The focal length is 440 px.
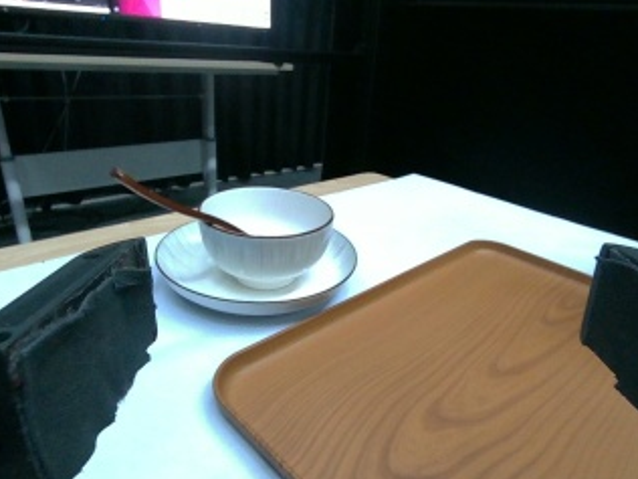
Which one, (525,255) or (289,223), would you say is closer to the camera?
(289,223)

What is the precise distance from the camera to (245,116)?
2.44m

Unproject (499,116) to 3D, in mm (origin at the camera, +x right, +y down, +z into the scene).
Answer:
(555, -378, 1334)

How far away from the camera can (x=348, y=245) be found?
42.4 centimetres

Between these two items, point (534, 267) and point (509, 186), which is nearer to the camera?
point (534, 267)

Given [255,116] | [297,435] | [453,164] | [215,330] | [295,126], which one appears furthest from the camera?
[295,126]

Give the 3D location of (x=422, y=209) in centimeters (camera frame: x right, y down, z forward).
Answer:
(15.0, -4.4, 62.9)

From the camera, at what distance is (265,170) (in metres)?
2.68

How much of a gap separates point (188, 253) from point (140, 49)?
2.960ft

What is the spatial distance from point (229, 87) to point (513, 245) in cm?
207.7

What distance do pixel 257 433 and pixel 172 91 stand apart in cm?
203.4

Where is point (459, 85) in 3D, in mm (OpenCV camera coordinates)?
(458, -500, 1418)

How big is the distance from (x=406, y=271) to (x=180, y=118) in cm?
191.9

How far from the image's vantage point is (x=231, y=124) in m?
2.40

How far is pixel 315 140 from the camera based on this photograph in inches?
113.19

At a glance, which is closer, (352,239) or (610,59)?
(352,239)

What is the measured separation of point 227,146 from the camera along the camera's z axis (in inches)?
95.62

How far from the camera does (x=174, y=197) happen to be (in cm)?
218.5

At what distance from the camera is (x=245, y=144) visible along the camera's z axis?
98.86 inches

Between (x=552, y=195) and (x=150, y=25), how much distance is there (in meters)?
1.49

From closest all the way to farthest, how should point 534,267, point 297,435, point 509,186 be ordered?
point 297,435, point 534,267, point 509,186

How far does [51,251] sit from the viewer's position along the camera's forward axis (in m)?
0.48

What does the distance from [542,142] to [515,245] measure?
2.849 ft
